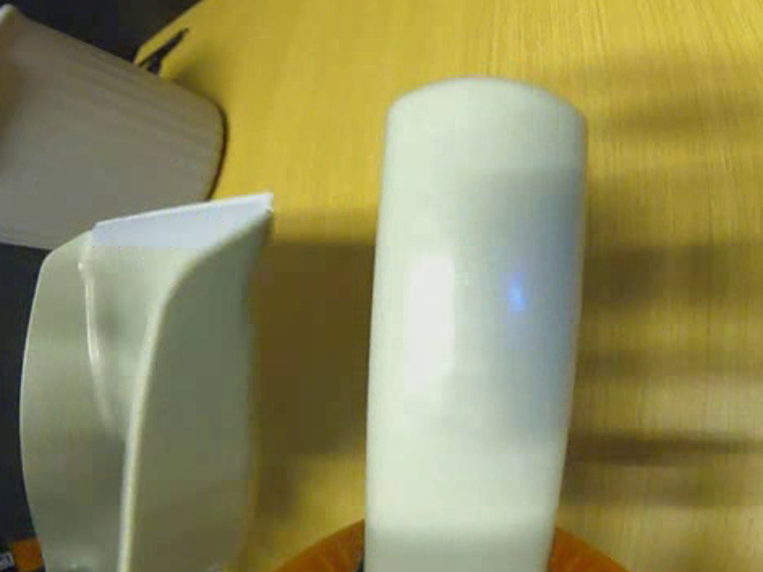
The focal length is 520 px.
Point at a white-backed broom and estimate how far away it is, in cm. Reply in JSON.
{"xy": [470, 345], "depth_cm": 8.6}
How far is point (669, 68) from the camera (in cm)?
23.3
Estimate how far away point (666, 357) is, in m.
0.22
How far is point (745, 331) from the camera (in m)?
0.20
